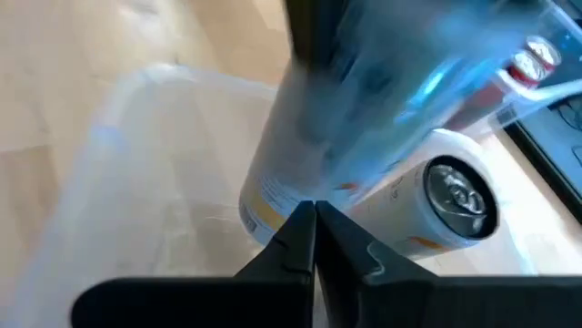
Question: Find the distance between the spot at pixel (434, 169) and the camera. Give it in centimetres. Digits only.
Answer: 19

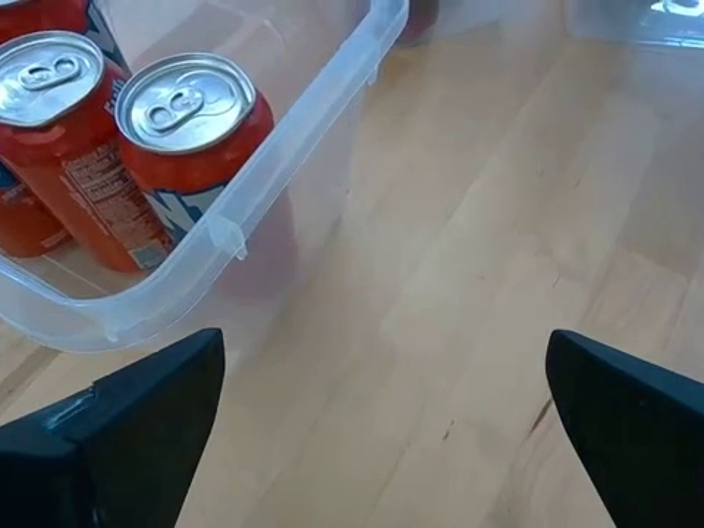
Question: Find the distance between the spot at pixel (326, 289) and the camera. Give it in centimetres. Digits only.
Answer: 28

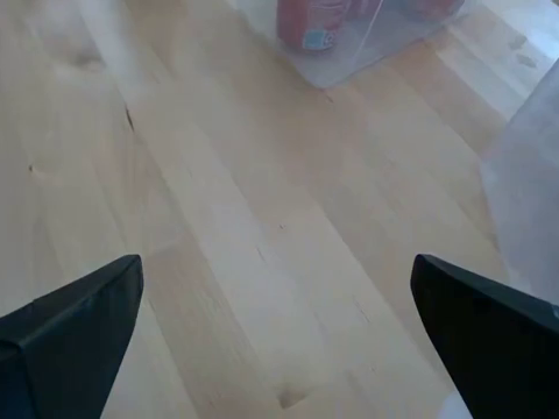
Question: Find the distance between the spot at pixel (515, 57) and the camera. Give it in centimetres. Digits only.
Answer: 38

